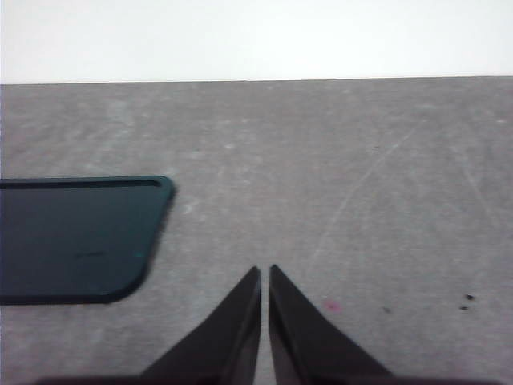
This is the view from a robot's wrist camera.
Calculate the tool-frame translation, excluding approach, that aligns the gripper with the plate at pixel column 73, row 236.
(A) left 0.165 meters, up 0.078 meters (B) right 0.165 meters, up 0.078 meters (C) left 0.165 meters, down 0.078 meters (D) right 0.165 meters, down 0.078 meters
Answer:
C
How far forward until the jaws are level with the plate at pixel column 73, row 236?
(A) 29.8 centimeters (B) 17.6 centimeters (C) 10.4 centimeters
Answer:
B
